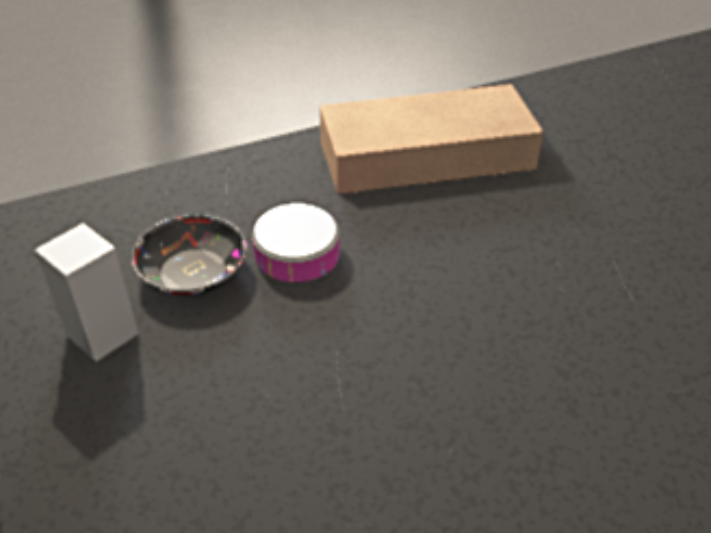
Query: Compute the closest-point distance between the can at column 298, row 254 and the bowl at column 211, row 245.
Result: ~0.3 inches.
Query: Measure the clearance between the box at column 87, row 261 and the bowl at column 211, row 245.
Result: ~1.3 inches.
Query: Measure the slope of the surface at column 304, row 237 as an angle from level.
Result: ~0°.
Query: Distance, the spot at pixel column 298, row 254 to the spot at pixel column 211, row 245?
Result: ~4.2 inches.
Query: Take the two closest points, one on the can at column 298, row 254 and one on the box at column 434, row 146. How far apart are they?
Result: ~2.6 inches.
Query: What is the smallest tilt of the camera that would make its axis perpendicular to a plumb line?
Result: ~42°.
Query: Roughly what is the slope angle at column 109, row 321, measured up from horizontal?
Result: ~90°.
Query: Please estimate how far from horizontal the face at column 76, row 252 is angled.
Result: ~1°.
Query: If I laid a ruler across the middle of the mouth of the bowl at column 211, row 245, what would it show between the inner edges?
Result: ~4.2 inches.
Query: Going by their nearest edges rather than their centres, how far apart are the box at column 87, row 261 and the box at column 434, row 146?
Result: ~10.8 inches.
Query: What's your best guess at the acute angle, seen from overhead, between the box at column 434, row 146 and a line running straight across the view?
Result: ~12°.
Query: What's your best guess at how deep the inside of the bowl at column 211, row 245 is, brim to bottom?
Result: ~1.0 inches.
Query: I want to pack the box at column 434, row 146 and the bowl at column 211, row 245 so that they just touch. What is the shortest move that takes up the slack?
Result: ~5.3 inches.
